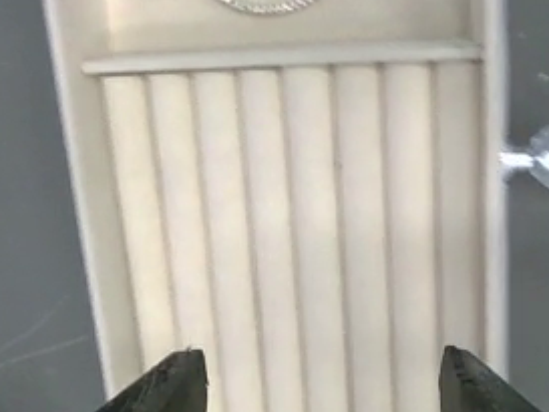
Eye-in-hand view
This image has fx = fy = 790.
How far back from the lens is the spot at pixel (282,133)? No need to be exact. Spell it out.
twenty-four centimetres

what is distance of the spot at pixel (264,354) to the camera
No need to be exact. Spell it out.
twenty-six centimetres

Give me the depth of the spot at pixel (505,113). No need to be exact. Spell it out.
twenty-three centimetres

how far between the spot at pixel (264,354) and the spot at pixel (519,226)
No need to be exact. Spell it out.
nine centimetres

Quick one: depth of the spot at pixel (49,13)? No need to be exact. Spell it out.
twenty-four centimetres

